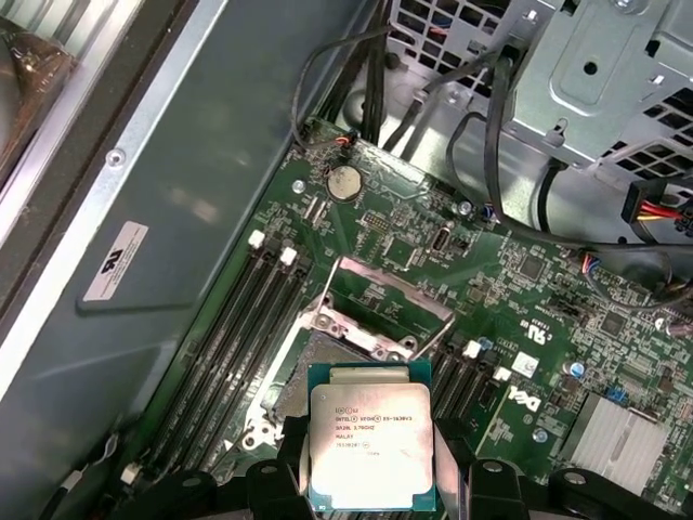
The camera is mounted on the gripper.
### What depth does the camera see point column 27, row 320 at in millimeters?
107 millimetres

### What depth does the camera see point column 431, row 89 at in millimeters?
273 millimetres

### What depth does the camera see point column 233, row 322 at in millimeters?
249 millimetres

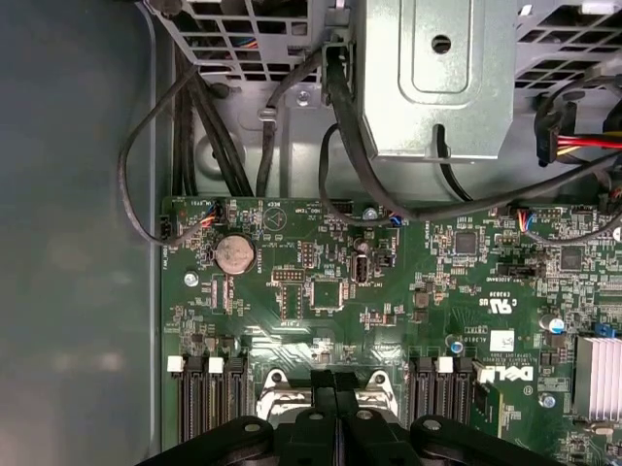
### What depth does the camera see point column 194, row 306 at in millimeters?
206 millimetres

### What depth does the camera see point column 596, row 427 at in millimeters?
209 millimetres

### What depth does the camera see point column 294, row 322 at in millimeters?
206 millimetres

